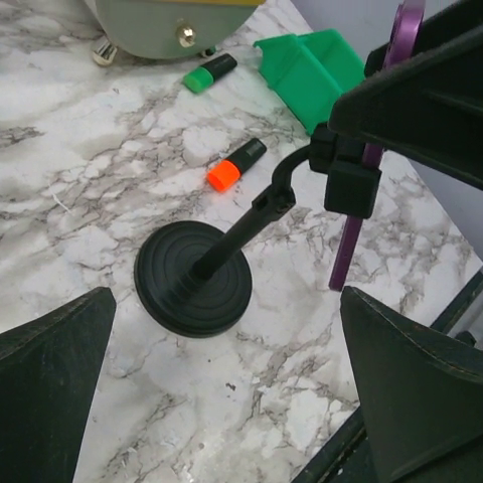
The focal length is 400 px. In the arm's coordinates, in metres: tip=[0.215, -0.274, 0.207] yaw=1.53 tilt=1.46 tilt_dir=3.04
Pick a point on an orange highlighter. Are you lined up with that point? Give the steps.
Orange highlighter: at (224, 175)
Going straight down, the gripper lands at: (111, 394)
Error right in the picture ≈ 0.075 m
Error up in the picture ≈ 0.231 m
Picture right, in the arm's axes = (cos(yaw), sin(yaw)) = (cos(1.53), sin(1.53)) = (0.041, 0.999)
Picture up, in the arm's axes = (-sin(yaw), cos(yaw)) = (-0.999, 0.041)
Move = error right · picture right + error up · picture up = 0.075 · (0.041, 0.999) + 0.231 · (-0.999, 0.041) = (-0.228, 0.084) m
Goal = tip + move = (0.215, -0.274) + (-0.228, 0.084) = (-0.013, -0.190) m
Distance to move = √((-0.228)² + 0.084²) = 0.243 m
Lined up (within 0.02 m)? 0.243 ≥ 0.02, so no
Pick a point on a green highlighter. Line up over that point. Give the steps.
Green highlighter: at (204, 75)
Going straight down, the gripper lands at: (111, 394)
Error right in the picture ≈ 0.039 m
Error up in the picture ≈ 0.375 m
Picture right, in the arm's axes = (cos(yaw), sin(yaw)) = (cos(1.53), sin(1.53)) = (0.041, 0.999)
Picture up, in the arm's axes = (-sin(yaw), cos(yaw)) = (-0.999, 0.041)
Move = error right · picture right + error up · picture up = 0.039 · (0.041, 0.999) + 0.375 · (-0.999, 0.041) = (-0.373, 0.054) m
Goal = tip + move = (0.215, -0.274) + (-0.373, 0.054) = (-0.158, -0.220) m
Distance to move = √((-0.373)² + 0.054²) = 0.377 m
Already lined up (within 0.02 m)? 0.377 ≥ 0.02, so no
